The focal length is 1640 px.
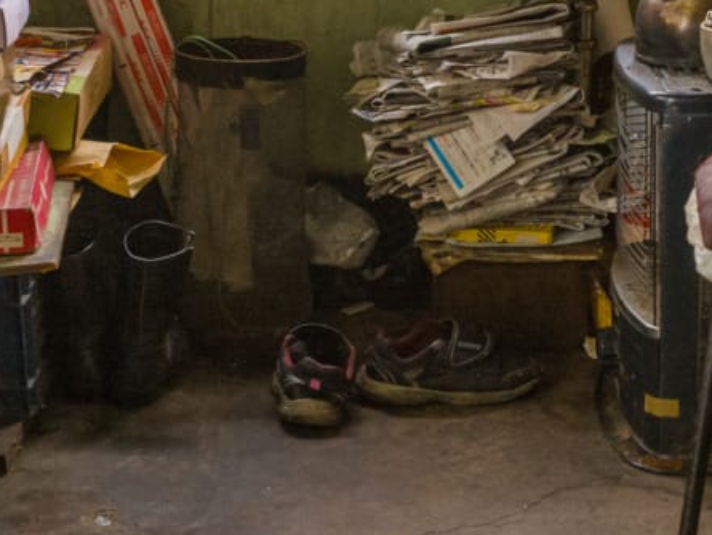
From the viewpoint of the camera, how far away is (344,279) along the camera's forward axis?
4.20m

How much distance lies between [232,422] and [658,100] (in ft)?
3.74

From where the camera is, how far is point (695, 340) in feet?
10.3

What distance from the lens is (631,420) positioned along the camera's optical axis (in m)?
3.34

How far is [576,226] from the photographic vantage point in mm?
3788

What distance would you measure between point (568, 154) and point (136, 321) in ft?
3.49

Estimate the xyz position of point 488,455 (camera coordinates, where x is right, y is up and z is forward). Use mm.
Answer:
(270, -383, 3332)

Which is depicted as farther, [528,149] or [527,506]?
[528,149]

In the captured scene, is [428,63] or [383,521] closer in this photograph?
[383,521]

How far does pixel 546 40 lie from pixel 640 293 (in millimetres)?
844

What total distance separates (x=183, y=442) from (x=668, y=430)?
99 cm

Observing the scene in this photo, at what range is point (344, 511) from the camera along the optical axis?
3085mm

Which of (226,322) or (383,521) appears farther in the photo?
(226,322)

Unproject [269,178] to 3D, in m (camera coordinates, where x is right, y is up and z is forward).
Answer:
(-0.20, 0.21, 3.84)

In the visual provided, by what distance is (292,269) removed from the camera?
3.88 m

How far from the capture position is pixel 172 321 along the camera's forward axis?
3.68 metres

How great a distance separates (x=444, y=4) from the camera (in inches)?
168

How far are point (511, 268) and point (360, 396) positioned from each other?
1.61ft

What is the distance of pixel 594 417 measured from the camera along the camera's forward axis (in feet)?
11.5

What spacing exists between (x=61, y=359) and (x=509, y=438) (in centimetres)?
99

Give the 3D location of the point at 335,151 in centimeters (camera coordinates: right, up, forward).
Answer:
(-6, 31, 438)
